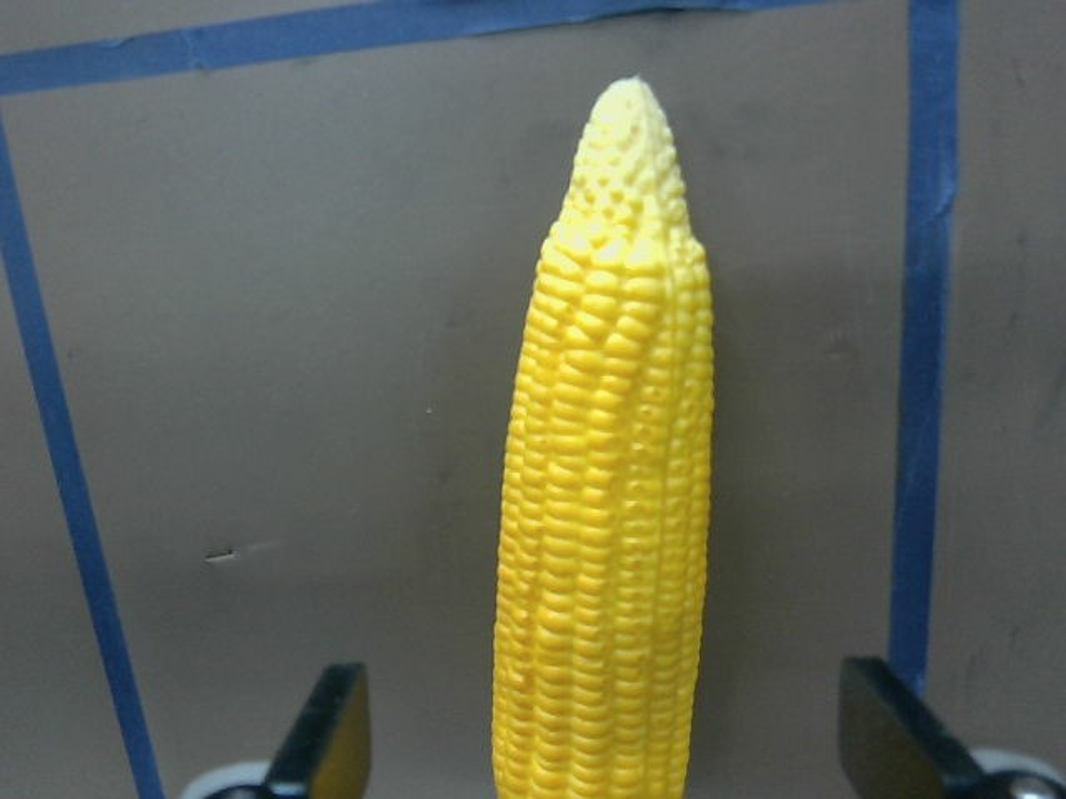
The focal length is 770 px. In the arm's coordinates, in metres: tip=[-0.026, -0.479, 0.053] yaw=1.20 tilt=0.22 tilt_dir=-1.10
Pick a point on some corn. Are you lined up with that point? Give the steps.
Corn: pixel (608, 501)
Where the gripper would land: (599, 660)
Offset right in the image ~ 0.002 m
Offset up in the image ~ 0.036 m
Image right, in the arm's axes = (cos(yaw), sin(yaw)) = (cos(1.20), sin(1.20)) = (0.362, 0.932)
Image up, in the arm's axes = (-sin(yaw), cos(yaw)) = (-0.932, 0.362)
Move = offset right * image right + offset up * image up = 0.002 * (0.362, 0.932) + 0.036 * (-0.932, 0.362) = (-0.033, 0.015) m
New position = tip + move = (-0.026, -0.479) + (-0.033, 0.015) = (-0.059, -0.464) m
Length of the move = sqrt((-0.033)**2 + 0.015**2) = 0.036 m
Lined up (within 0.02 m)? 0.036 >= 0.02, so no
